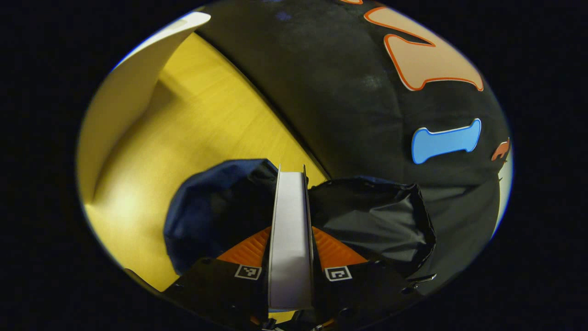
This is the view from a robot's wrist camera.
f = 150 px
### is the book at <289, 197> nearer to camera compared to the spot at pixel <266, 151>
Yes

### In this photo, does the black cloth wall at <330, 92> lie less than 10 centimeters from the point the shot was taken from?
No

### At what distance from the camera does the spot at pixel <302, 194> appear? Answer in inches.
6.1 inches

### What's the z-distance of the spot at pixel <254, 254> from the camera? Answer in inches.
3.4 inches

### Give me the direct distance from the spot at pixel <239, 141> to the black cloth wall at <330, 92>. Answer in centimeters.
21.5 centimeters

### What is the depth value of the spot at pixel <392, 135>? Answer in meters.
0.280 meters

